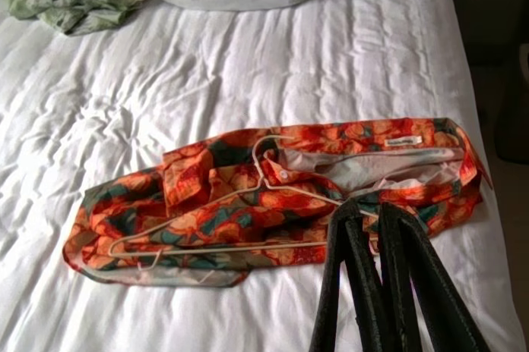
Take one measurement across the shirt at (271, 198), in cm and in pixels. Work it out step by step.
Actual size ≈ 60.6 cm
Edges: (64, 248), (473, 150)
Apparent size = √((473 - 64)² + (248 - 150)²) = 421 px
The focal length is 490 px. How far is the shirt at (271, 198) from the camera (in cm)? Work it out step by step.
Depth = focal length · actual size / apparent size = 490 · 60.6 / 421 = 70.5 cm
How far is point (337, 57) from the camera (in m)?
0.952
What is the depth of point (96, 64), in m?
0.960
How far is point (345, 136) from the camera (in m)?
0.786
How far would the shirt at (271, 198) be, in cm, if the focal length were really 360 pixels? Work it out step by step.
Depth = focal length · actual size / apparent size = 360 · 60.6 / 421 = 51.8 cm
